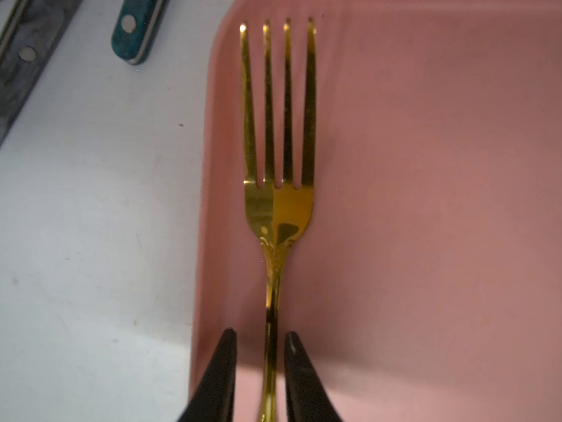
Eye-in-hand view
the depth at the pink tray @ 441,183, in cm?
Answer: about 8.9 cm
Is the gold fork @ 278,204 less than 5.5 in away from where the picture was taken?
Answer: yes
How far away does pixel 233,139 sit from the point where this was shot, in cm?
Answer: about 9.1 cm
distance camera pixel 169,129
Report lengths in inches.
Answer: about 3.7 in
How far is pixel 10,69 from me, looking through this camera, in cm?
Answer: about 9.2 cm
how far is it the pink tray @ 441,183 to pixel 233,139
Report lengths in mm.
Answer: about 78 mm
